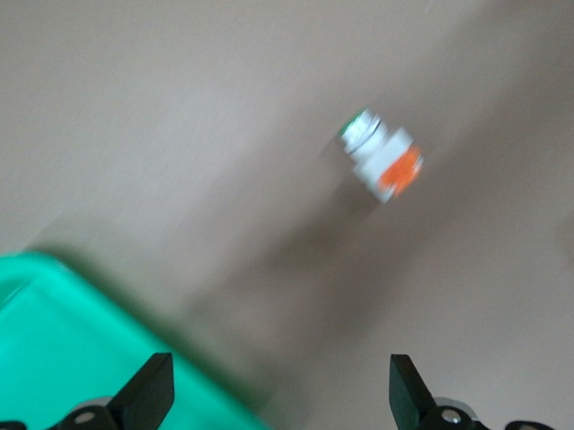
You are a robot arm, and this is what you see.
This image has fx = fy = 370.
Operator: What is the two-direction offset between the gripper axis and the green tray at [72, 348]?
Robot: Left by 17.0 centimeters and down by 4.4 centimeters
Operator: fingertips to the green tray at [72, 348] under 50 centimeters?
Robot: Yes
